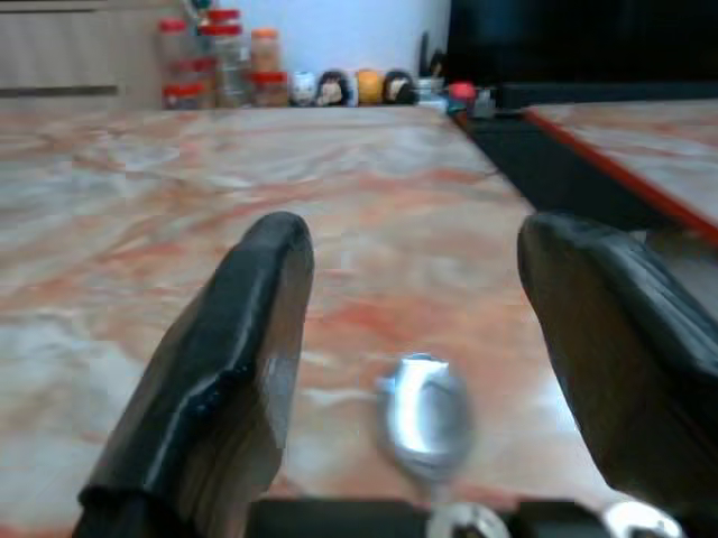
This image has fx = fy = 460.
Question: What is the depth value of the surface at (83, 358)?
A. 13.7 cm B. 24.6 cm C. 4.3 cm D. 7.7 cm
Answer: B.

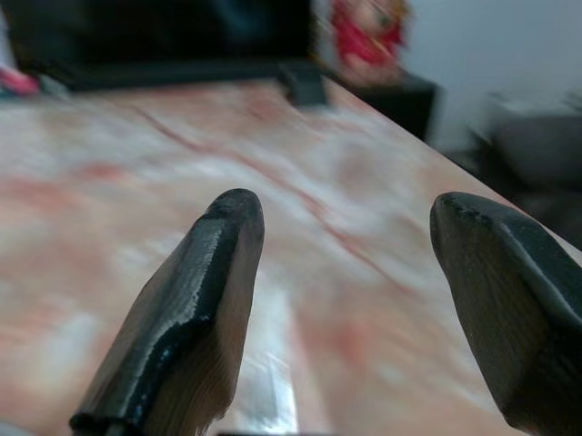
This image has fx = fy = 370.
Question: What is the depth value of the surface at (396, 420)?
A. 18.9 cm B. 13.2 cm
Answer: A.

